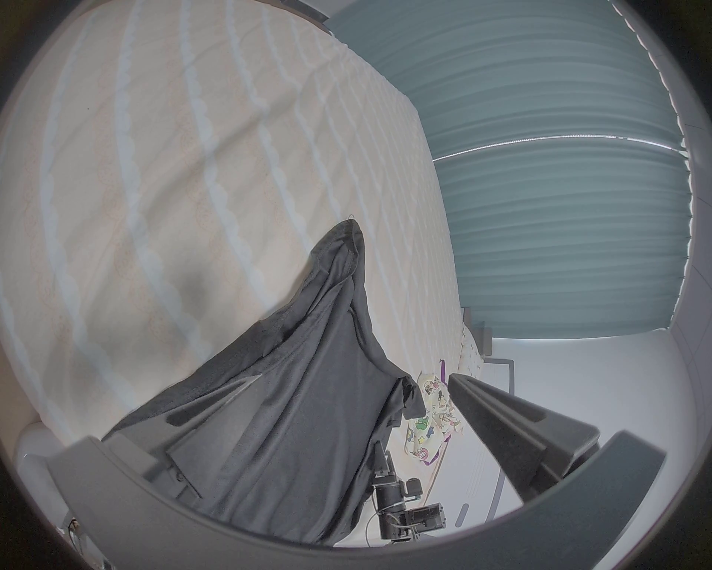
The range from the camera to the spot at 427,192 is 0.728 m.
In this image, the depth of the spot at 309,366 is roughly 0.214 m.
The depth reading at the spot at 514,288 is 1.343 m.
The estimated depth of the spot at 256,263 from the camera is 0.172 m.
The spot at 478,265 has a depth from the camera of 1.426 m.
